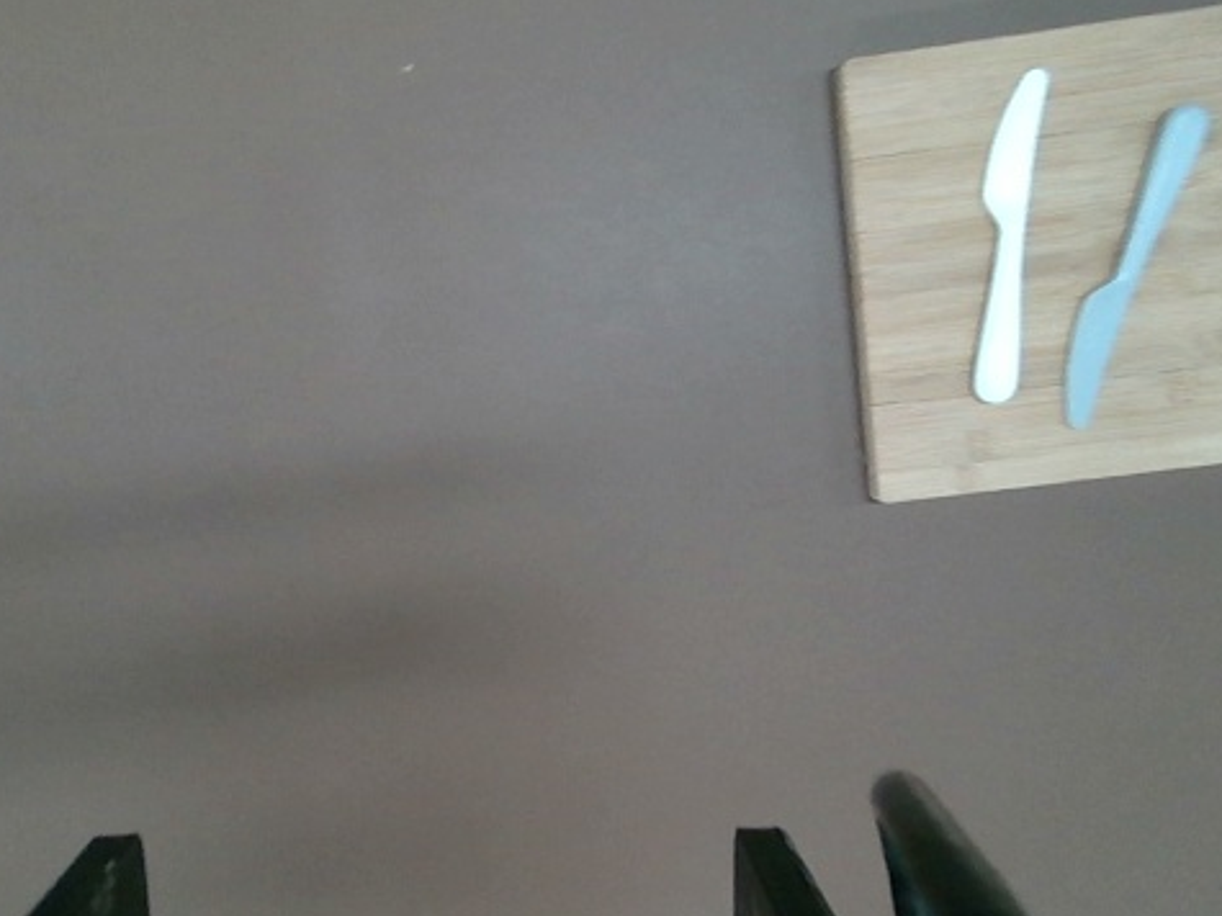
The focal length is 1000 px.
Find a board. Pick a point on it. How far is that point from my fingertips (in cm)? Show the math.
Where the fingertips would meet: pixel (439, 845), depth ≈ 16.4 cm
Board: pixel (1215, 364), depth ≈ 53.5 cm
Ahead = object depth − fingertip depth = 53.5 − 16.4 = 37.1 cm
Right of the fingertips ≈ 39.6 cm
Down from the fingertips ≈ -12.4 cm
Straight-line distance = √(ahead² + right² + down²) = √(37.1² + 39.6² + (-12.4)²) = 55.7 cm
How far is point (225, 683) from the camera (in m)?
0.595
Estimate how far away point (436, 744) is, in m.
0.595
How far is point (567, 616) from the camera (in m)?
0.581
